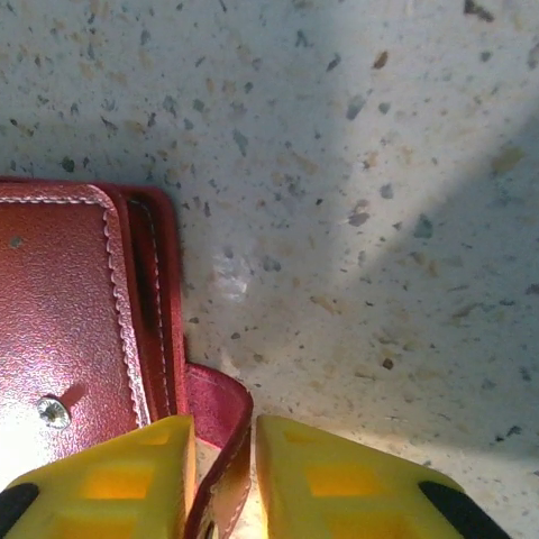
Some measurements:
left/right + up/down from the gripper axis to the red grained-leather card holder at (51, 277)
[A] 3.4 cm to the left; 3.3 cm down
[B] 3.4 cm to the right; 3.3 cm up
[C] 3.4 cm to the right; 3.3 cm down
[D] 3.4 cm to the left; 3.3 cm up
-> [D]
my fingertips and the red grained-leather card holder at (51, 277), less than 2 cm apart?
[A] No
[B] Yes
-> [A]
